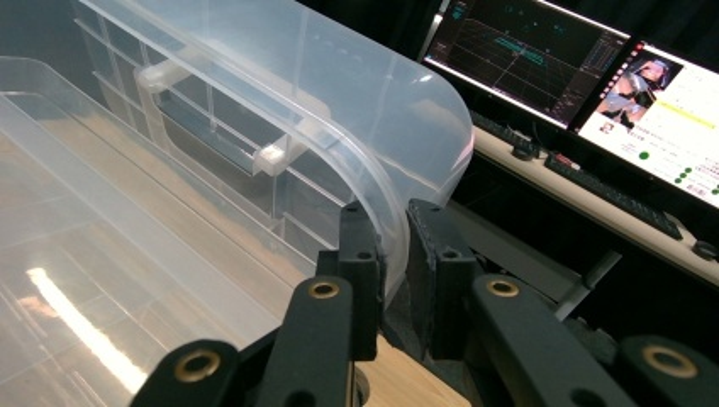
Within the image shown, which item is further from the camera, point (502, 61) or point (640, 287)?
point (640, 287)

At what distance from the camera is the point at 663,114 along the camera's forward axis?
1216 mm

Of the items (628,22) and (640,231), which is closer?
(640,231)

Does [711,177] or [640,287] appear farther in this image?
[640,287]

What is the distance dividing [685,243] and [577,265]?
544mm

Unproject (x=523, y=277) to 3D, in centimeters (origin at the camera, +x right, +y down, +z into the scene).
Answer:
(70.4, 30.9, 156.4)

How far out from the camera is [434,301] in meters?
0.079

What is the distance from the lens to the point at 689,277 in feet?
2.782

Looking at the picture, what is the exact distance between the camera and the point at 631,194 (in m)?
1.370

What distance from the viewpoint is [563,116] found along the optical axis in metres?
1.365

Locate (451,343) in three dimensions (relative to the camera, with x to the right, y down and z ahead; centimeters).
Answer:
(2.1, 3.0, 8.0)

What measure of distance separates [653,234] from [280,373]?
1313mm

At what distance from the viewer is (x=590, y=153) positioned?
4.594 ft

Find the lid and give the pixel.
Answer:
(390,229)

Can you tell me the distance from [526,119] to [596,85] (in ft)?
0.829

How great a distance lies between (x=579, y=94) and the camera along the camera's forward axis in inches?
52.23

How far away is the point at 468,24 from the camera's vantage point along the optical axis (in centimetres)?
140.5

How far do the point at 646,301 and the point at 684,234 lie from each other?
75.1cm
